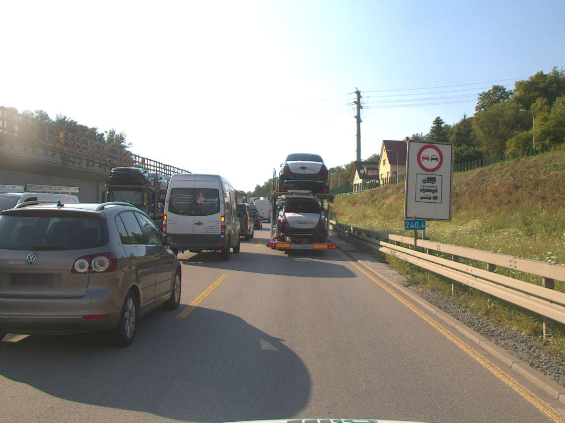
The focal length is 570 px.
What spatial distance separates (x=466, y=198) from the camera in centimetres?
4849

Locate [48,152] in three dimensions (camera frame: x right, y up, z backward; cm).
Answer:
(-1463, 350, -3619)

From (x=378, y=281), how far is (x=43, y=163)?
2886cm

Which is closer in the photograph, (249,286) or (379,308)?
(379,308)

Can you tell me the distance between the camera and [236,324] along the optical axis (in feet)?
25.7

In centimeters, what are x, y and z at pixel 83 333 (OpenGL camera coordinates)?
(-189, -111, -550)

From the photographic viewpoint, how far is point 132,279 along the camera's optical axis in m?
6.55

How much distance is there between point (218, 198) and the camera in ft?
56.5

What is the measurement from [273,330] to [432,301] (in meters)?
3.87

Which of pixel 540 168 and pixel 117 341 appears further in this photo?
pixel 540 168

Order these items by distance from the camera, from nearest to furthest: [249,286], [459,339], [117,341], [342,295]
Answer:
1. [117,341]
2. [459,339]
3. [342,295]
4. [249,286]

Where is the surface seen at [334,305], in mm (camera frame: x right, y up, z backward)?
(873, -1489, -9424)

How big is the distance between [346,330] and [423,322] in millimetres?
1274

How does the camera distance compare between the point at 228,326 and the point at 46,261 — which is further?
the point at 228,326

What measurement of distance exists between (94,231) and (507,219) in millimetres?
31255

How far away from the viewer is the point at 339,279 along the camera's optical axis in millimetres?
13454

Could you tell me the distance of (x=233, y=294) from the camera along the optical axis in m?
10.8

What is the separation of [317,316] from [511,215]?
27779 mm

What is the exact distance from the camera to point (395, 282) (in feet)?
41.2

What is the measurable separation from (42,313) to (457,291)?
7857 millimetres

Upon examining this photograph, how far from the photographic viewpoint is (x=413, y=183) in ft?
49.0

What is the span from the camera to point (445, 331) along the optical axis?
7454 millimetres

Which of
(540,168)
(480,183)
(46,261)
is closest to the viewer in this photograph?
(46,261)
